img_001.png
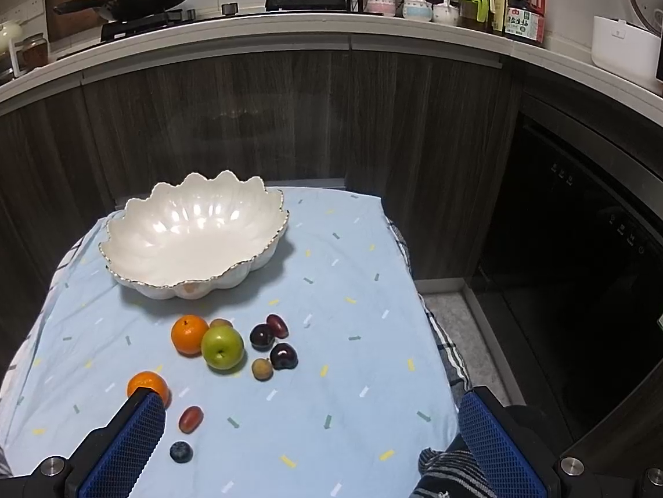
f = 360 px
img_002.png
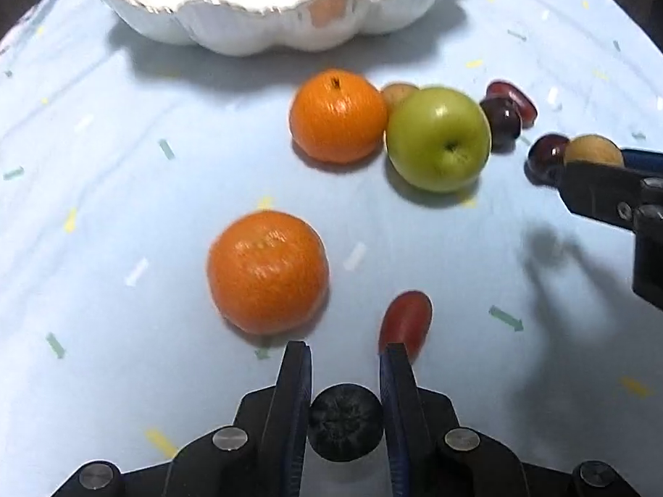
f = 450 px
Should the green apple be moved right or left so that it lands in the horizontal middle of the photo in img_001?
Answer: right
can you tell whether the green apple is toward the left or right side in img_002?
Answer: right
